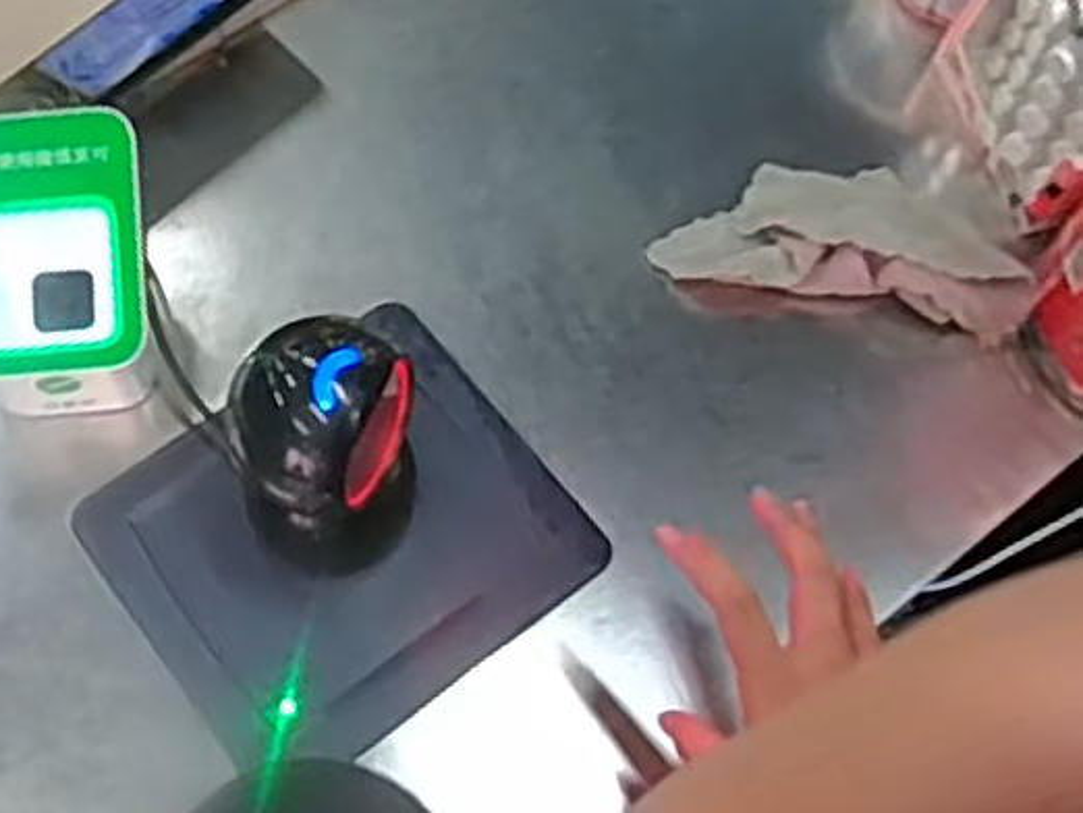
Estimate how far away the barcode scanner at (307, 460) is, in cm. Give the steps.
Endpoints: (319, 314), (319, 572)
Actual size ~ 12.9 cm
Size in the image = 572 - 314 = 258 px
Focal length ~ 1340 px
Distance from the camera = focal length * actual size / size in the image = 1340 * 12.9 / 258 = 67.0 cm
